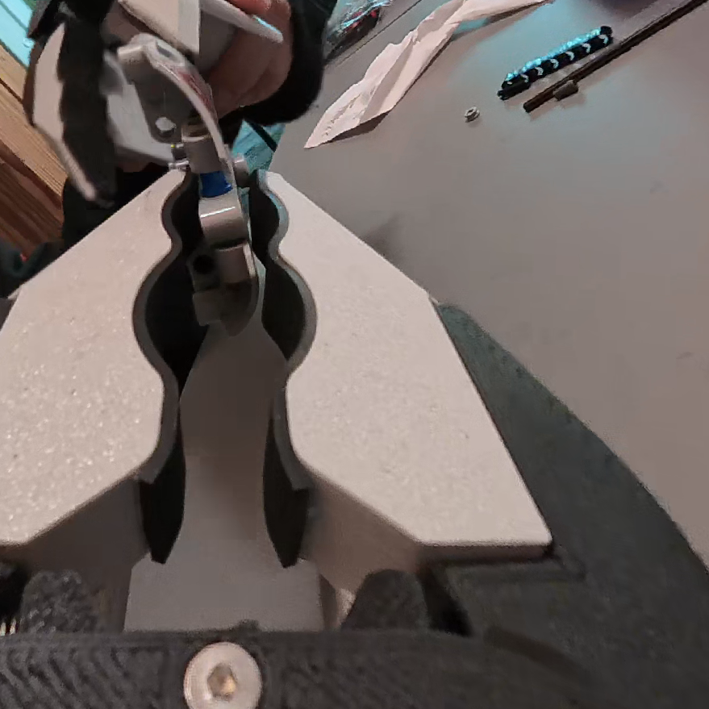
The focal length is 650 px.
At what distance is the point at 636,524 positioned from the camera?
0.253 feet

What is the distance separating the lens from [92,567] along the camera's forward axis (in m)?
0.070

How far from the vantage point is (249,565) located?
0.228m

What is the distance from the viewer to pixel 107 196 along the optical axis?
0.522 feet

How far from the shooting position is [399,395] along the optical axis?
8.5cm

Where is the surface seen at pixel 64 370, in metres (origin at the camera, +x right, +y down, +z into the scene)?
(-0.037, 0.002, 0.078)

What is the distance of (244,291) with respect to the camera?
12.5 cm

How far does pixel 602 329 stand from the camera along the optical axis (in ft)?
0.670

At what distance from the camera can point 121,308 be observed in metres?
0.088

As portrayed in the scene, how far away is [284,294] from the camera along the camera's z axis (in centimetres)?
10.0

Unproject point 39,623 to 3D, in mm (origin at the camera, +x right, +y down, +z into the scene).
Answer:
(-28, 23, 57)
